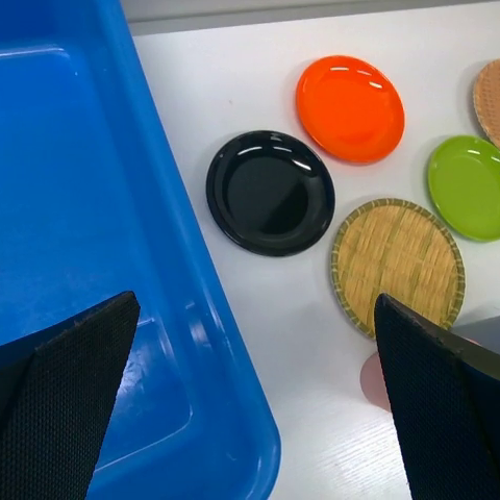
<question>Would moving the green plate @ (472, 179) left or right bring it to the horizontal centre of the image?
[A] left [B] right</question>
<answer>A</answer>
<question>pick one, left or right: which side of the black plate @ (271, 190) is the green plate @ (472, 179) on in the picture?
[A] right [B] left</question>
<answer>A</answer>
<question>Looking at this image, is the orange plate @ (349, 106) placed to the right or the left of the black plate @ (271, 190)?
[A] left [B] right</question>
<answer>B</answer>
